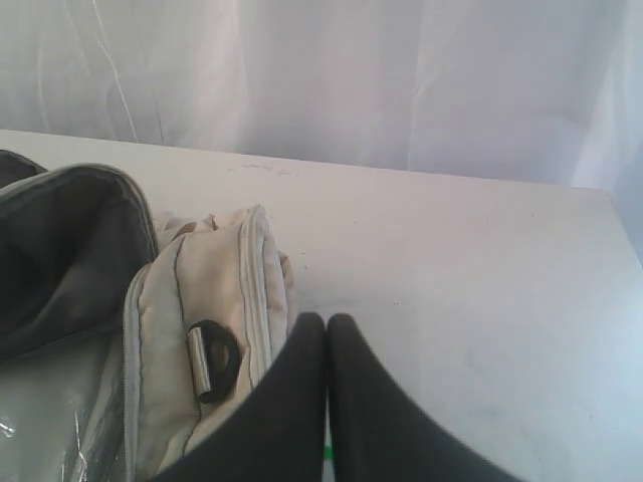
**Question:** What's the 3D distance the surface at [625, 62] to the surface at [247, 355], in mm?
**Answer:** 615 millimetres

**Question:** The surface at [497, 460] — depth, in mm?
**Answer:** 406 millimetres

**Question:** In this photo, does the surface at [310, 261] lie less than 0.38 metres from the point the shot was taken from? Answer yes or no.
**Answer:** no

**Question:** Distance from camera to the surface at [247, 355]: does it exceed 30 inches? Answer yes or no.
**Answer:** no

